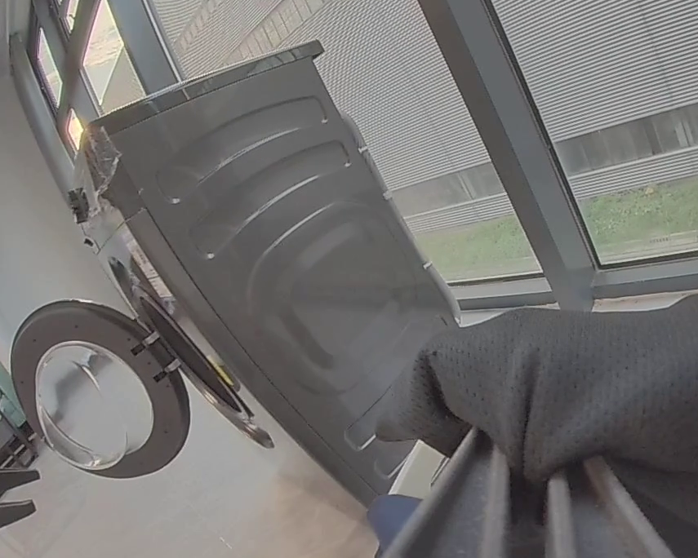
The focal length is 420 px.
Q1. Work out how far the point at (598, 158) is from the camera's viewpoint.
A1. 33.5 in from the camera.

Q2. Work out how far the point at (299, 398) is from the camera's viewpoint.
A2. 26.2 in from the camera.

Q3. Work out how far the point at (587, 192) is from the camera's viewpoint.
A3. 36.4 in from the camera.

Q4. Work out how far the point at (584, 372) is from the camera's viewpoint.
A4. 2.8 in from the camera.

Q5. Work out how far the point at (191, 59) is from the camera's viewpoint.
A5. 70.0 in from the camera.

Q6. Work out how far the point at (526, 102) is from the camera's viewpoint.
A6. 33.9 in from the camera.

